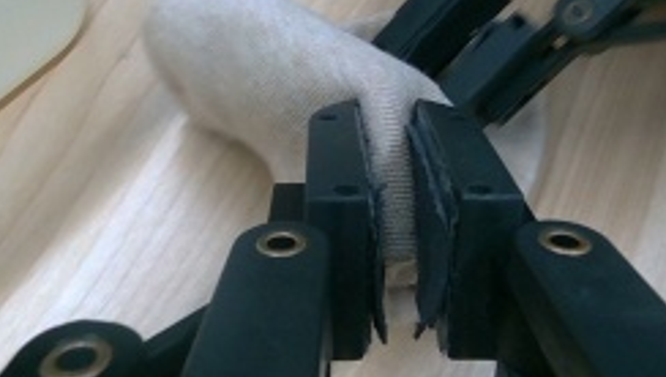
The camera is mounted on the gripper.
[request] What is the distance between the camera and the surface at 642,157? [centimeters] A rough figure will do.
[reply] 17 cm
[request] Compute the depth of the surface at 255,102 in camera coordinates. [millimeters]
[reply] 110 mm
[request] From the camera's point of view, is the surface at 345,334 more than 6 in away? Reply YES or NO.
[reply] NO
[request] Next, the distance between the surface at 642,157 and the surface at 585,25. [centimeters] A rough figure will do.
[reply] 7 cm
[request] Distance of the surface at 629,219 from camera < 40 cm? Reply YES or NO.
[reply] YES
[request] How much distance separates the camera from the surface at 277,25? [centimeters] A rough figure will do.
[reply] 11 cm
